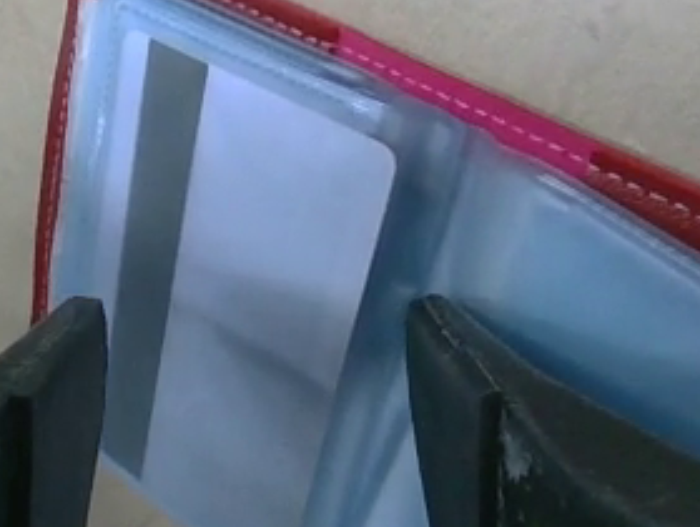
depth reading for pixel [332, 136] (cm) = 14.3
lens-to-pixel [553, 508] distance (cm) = 7.8
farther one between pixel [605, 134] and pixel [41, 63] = pixel [41, 63]
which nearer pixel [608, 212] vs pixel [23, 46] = pixel [608, 212]
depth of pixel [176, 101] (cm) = 15.8
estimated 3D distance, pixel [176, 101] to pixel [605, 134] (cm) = 6.8
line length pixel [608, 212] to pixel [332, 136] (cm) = 4.0
